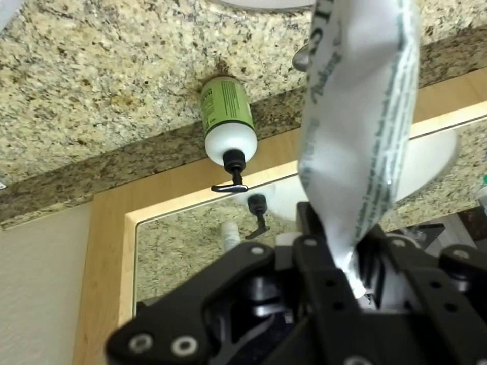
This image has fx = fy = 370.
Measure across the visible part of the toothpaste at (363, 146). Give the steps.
Actual size ≈ 3.8 cm
Opposite edges: (300, 141), (405, 150)
Size in the image = √((405 − 300)² + (150 − 141)²) = 105 px
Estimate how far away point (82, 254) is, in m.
0.499
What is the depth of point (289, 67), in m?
0.539
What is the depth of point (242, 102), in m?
0.506
